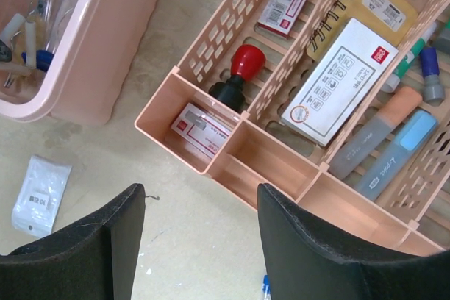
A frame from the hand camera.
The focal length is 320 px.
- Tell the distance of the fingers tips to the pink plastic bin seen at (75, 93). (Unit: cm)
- About 19.9 cm
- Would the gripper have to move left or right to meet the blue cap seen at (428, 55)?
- Right
